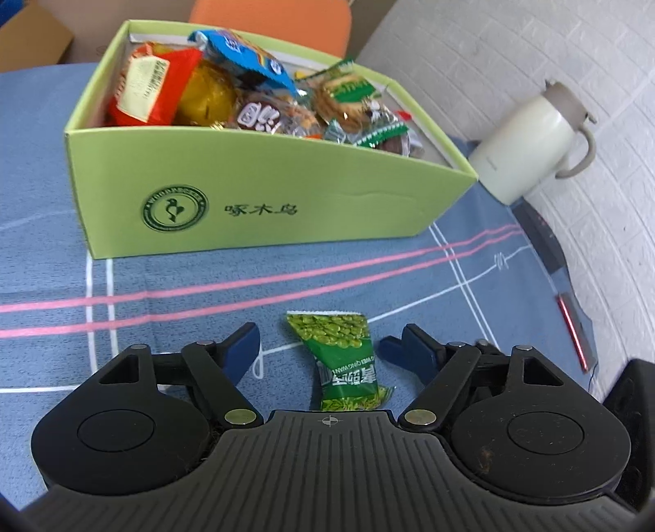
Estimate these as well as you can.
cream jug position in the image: column 532, row 147
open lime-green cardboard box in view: Yes.
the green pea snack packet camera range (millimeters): 162
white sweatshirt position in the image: Not in frame.
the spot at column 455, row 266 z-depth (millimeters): 313
